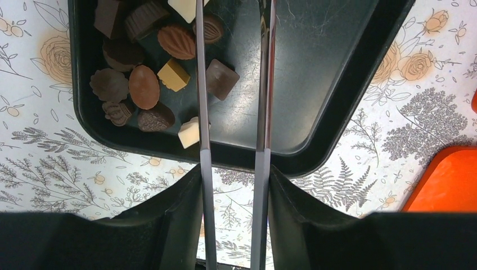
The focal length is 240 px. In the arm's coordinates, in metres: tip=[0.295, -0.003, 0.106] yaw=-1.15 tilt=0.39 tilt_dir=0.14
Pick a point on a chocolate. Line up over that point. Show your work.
Chocolate: at (176, 39)
Where the gripper would land: (226, 107)
Gap right in the picture ≈ -0.038 m
Gap up in the picture ≈ 0.064 m
Picture right, in the arm's axes = (cos(yaw), sin(yaw)) = (cos(-1.15), sin(-1.15)) = (0.408, -0.913)
Picture up, in the arm's axes = (-sin(yaw), cos(yaw)) = (0.913, 0.408)
Move = gap right × picture right + gap up × picture up = -0.038 × (0.408, -0.913) + 0.064 × (0.913, 0.408) = (0.043, 0.061) m
Goal = tip + move = (0.295, -0.003) + (0.043, 0.061) = (0.338, 0.058) m
Length of the move = √(0.043² + 0.061²) = 0.075 m
Already lined up (within 0.02 m)? 0.075 ≥ 0.02, so no
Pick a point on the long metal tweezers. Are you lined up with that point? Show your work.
Long metal tweezers: at (206, 158)
Where the gripper would land: (226, 107)
Gap right in the picture ≈ -0.017 m
Gap up in the picture ≈ 0.019 m (measured in the arm's xy plane; from this camera angle, the point appears below the landing spot)
Picture right, in the arm's axes = (cos(yaw), sin(yaw)) = (cos(-1.15), sin(-1.15)) = (0.408, -0.913)
Picture up, in the arm's axes = (-sin(yaw), cos(yaw)) = (0.913, 0.408)
Move = gap right × picture right + gap up × picture up = -0.017 × (0.408, -0.913) + 0.019 × (0.913, 0.408) = (0.010, 0.023) m
Goal = tip + move = (0.295, -0.003) + (0.010, 0.023) = (0.305, 0.020) m
Length of the move = √(0.010² + 0.023²) = 0.025 m
Lined up (within 0.02 m)? 0.025 ≥ 0.02, so no
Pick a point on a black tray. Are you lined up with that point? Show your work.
Black tray: at (337, 33)
Where the gripper would land: (226, 107)
Gap right in the picture ≈ 0.099 m
Gap up in the picture ≈ 0.066 m
Picture right, in the arm's axes = (cos(yaw), sin(yaw)) = (cos(-1.15), sin(-1.15)) = (0.408, -0.913)
Picture up, in the arm's axes = (-sin(yaw), cos(yaw)) = (0.913, 0.408)
Move = gap right × picture right + gap up × picture up = 0.099 × (0.408, -0.913) + 0.066 × (0.913, 0.408) = (0.101, -0.063) m
Goal = tip + move = (0.295, -0.003) + (0.101, -0.063) = (0.396, -0.066) m
Length of the move = √(0.101² + (-0.063)²) = 0.119 m
Lined up (within 0.02 m)? 0.119 ≥ 0.02, so no
